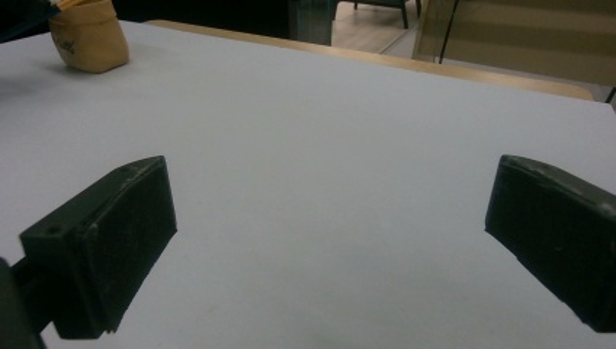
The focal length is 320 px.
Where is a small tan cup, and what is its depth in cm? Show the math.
Position in the image: (84, 26)
Endpoints: (58, 50), (119, 26)
Size in pixels = √((119 - 58)² + (50 - 26)²) = 66 px
True size ≈ 7.7 cm
Depth = focal length × true size / size in pixels = 320 × 7.7 / 66 = 37.3 cm
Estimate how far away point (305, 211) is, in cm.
20.9
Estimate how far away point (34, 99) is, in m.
0.342
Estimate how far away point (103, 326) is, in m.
0.061
